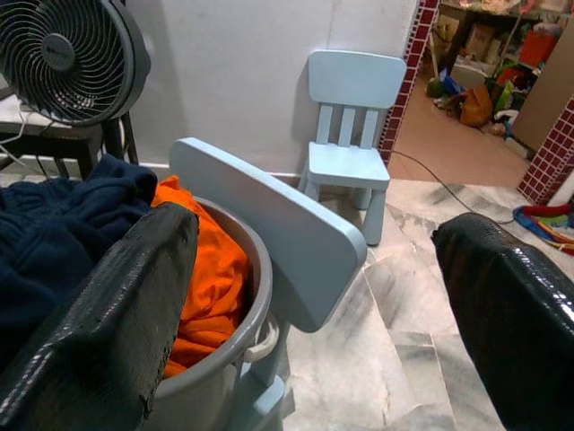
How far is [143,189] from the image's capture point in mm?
387

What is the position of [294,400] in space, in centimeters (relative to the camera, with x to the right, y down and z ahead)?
(2.0, 48.6, 94.8)

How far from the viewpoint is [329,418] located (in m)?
0.924

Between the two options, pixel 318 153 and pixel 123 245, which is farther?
pixel 318 153

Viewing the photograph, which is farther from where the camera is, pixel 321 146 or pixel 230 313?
pixel 321 146

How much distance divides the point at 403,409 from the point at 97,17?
3.732 feet

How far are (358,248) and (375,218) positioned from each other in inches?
38.95

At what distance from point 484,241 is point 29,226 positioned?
1.122 feet

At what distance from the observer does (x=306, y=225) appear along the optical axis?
0.474m

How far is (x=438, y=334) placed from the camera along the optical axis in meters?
1.175

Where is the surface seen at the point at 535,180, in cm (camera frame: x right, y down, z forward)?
(129.7, -16.4, 190.9)

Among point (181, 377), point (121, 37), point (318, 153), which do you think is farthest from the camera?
point (318, 153)

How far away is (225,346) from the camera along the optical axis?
1.196 ft

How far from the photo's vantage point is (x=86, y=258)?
1.018 ft

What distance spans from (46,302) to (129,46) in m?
0.605

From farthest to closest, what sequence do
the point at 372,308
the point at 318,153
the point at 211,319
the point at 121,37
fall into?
the point at 318,153, the point at 372,308, the point at 121,37, the point at 211,319

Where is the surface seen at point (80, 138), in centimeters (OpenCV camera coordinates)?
(-58.4, -20.8, 103.7)

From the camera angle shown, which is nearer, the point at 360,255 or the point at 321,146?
the point at 360,255

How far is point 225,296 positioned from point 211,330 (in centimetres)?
5.2

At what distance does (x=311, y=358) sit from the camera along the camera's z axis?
1050 millimetres

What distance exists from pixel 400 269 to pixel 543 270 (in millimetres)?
1391

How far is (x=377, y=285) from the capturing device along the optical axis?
131.5 centimetres

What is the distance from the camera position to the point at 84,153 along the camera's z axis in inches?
41.65
